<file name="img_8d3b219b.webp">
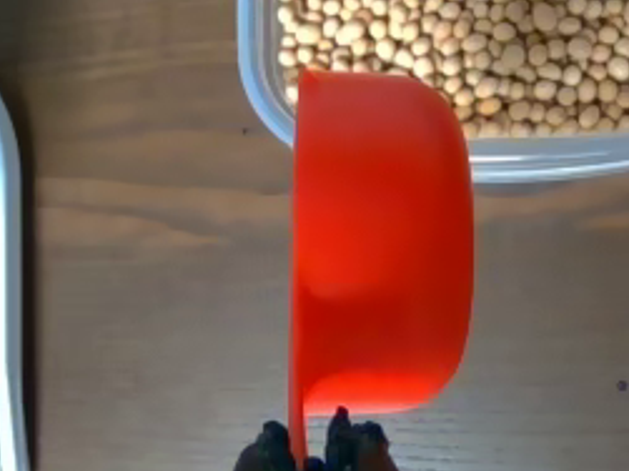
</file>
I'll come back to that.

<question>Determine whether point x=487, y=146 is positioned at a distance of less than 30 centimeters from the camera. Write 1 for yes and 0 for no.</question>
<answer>1</answer>
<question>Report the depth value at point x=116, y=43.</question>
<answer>I'd estimate 36.7 centimeters.</answer>
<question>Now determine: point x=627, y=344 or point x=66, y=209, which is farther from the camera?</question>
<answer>I'd go with point x=66, y=209.</answer>
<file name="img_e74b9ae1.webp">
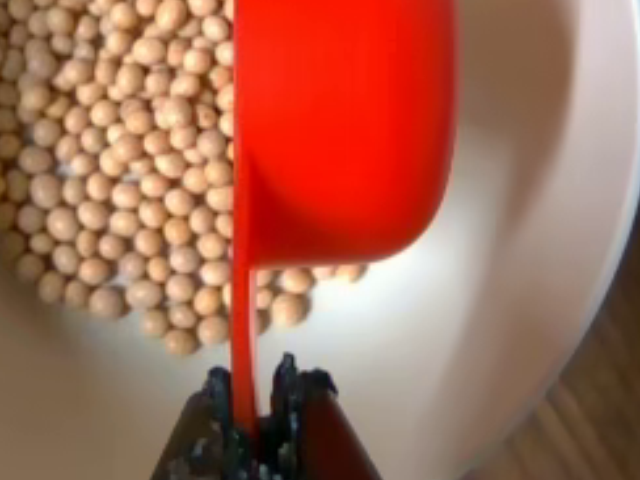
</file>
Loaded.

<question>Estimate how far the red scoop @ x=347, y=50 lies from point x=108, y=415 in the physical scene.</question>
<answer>Straight line: 10.9 centimeters.</answer>
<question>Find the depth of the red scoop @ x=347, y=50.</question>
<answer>The depth is 10.3 centimeters.</answer>
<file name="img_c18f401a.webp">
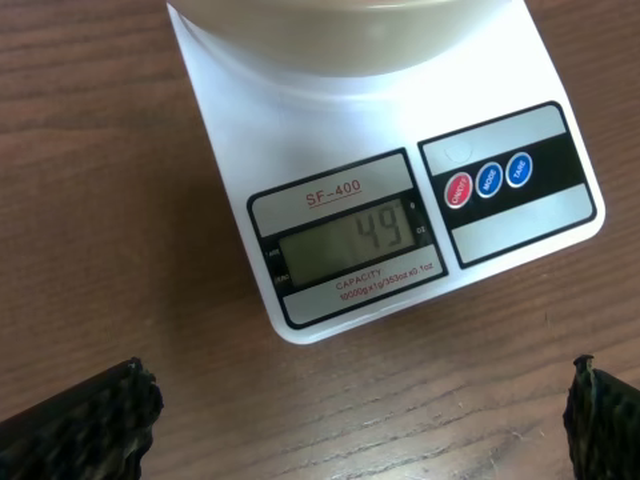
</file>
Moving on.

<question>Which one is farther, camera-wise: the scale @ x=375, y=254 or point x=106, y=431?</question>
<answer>The scale @ x=375, y=254 sits farther back.</answer>
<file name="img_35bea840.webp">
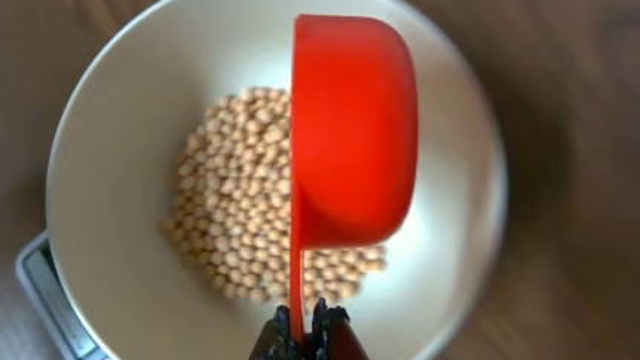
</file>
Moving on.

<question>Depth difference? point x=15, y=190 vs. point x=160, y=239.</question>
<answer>Looks like 5.9 centimeters.</answer>
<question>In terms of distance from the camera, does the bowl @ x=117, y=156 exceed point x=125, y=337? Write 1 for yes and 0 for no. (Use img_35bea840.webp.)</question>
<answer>1</answer>
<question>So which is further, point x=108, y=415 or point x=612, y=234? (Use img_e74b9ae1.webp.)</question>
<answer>It's point x=108, y=415.</answer>
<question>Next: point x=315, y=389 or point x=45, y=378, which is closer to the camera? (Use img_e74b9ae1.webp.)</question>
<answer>Point x=315, y=389, it seems.</answer>
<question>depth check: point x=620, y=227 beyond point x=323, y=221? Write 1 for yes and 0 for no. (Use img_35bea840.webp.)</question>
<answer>1</answer>
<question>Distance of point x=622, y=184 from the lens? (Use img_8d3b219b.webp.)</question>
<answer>Its depth is about 30.3 centimeters.</answer>
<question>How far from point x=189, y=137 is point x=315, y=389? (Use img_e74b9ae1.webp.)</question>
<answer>Estimated: 11.7 centimeters.</answer>
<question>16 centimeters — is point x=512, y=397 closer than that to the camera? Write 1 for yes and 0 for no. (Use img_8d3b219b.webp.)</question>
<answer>0</answer>
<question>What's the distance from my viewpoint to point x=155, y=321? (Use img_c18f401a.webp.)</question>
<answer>18.4 centimeters from the camera.</answer>
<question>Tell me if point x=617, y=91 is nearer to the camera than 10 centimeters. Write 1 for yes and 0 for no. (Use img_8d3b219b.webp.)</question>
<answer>0</answer>
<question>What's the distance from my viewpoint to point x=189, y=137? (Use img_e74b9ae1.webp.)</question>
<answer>It's 19.3 centimeters away.</answer>
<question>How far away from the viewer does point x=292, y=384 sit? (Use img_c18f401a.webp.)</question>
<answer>The camera is 17.9 centimeters from point x=292, y=384.</answer>
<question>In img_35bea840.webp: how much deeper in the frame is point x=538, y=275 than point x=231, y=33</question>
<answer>Approximately 4.7 centimeters.</answer>
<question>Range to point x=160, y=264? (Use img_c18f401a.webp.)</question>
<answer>18.9 centimeters, roughly.</answer>
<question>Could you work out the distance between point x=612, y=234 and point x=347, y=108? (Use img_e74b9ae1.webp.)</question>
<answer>Roughly 6.1 centimeters.</answer>
